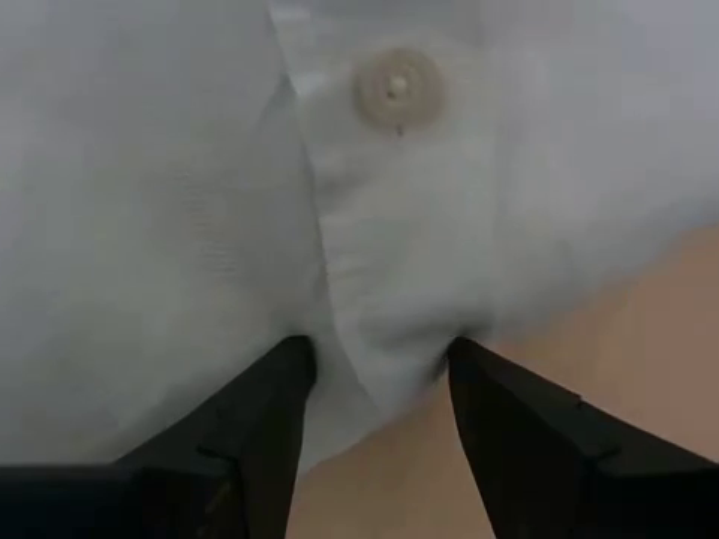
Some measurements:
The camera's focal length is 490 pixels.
Euclidean distance point (x=619, y=116) to point (x=613, y=24) (cm) ... 2
the button strip at (x=378, y=225) z-depth (cm) ... 11
point (x=352, y=181) depth estimate (cm) ... 11
